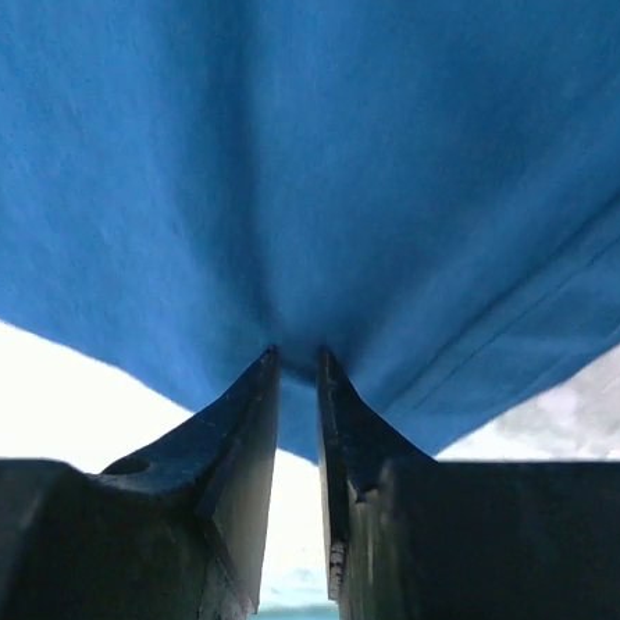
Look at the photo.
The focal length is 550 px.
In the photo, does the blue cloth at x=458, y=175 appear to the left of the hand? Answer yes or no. no
